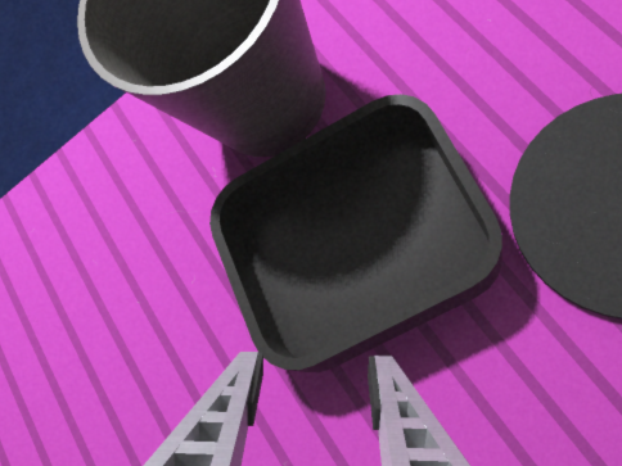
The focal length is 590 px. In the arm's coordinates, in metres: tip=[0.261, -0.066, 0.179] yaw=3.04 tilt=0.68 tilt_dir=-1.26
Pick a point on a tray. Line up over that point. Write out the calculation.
Tray: at (355, 236)
Spot straight below the gripper: (395, 377)
Gap right in the image ~ -0.017 m
Gap up in the image ~ 0.059 m
Image right, in the arm's axes = (cos(yaw), sin(yaw)) = (cos(3.04), sin(3.04)) = (-0.995, 0.101)
Image up, in the arm's axes = (-sin(yaw), cos(yaw)) = (-0.101, -0.995)
Move = gap right * image right + gap up * image up = -0.017 * (-0.995, 0.101) + 0.059 * (-0.101, -0.995) = (0.011, -0.060) m
New position = tip + move = (0.261, -0.066) + (0.011, -0.060) = (0.272, -0.126) m
Distance to move = sqrt(0.011**2 + (-0.060)**2) = 0.061 m
Lined up to begin with (within 0.02 m)? 0.061 >= 0.02, so no
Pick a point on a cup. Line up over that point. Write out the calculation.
Cup: at (195, 25)
Spot straight below the gripper: (395, 377)
Gap right in the image ~ -0.085 m
Gap up in the image ~ 0.151 m
Image right, in the arm's axes = (cos(yaw), sin(yaw)) = (cos(3.04), sin(3.04)) = (-0.995, 0.101)
Image up, in the arm's axes = (-sin(yaw), cos(yaw)) = (-0.101, -0.995)
Move = gap right * image right + gap up * image up = -0.085 * (-0.995, 0.101) + 0.151 * (-0.101, -0.995) = (0.069, -0.159) m
New position = tip + move = (0.261, -0.066) + (0.069, -0.159) = (0.330, -0.225) m
Distance to move = sqrt(0.069**2 + (-0.159)**2) = 0.173 m
Lined up to begin with (within 0.02 m)? 0.173 >= 0.02, so no
